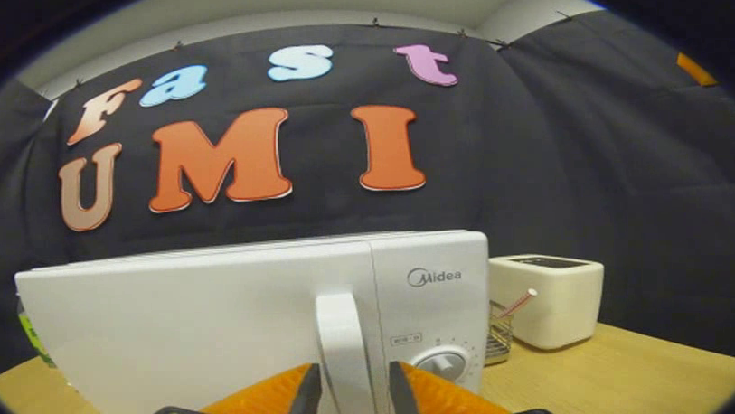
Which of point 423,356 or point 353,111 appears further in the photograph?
point 353,111

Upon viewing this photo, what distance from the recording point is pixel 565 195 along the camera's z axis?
0.782 meters

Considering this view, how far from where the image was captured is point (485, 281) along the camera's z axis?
164 millimetres

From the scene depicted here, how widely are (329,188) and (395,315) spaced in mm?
557

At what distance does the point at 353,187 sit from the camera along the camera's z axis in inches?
27.35

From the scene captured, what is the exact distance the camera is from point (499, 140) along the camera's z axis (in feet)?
2.541

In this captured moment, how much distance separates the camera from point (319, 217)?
2.218 ft

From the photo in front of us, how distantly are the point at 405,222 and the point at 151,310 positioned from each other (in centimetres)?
61.9

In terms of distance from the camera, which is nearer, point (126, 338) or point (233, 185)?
point (126, 338)

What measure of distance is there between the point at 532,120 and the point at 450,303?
2.967 feet

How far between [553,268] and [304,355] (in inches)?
12.35

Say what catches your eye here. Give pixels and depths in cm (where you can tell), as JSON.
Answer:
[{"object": "white microwave oven", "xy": [245, 329], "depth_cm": 13.9}, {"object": "desk", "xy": [625, 392]}]

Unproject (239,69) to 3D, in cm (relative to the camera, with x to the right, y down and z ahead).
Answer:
(-35.9, -47.7, 70.4)

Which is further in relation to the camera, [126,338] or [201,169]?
[201,169]

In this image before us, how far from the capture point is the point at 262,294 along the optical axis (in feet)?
0.467

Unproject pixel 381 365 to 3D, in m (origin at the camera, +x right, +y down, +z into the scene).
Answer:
(0.010, 0.106, 0.147)

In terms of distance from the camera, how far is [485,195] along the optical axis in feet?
2.446

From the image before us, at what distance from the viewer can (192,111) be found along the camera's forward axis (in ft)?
2.156
